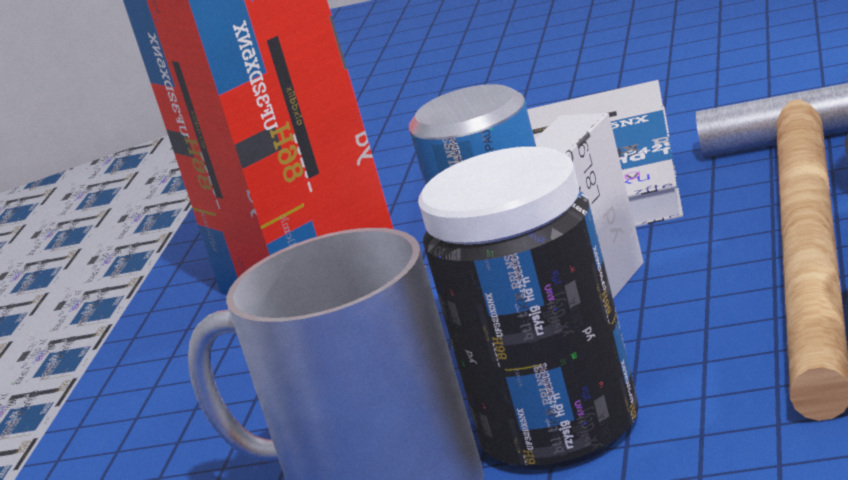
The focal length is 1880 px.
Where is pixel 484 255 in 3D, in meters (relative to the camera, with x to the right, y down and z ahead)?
(0.024, 0.006, 0.753)

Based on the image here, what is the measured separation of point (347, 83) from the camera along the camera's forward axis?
100.9 cm

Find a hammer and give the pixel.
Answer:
(801, 230)

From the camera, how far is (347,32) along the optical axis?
4.881ft

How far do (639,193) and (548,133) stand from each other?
95 millimetres

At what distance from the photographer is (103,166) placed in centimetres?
389.6

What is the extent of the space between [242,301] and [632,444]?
0.576 ft

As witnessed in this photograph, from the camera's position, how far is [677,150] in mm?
1084

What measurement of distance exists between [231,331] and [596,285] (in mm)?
155

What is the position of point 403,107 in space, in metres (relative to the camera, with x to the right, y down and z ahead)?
(-0.014, -0.090, 1.283)

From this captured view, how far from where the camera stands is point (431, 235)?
77.8cm

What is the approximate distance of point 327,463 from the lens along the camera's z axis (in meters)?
0.759

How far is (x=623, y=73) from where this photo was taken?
1230 millimetres

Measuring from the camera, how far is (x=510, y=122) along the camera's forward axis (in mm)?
819

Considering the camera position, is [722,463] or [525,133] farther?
[525,133]

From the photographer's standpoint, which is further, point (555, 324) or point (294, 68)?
point (294, 68)

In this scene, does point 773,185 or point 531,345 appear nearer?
point 531,345

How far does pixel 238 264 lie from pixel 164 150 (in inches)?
114.06
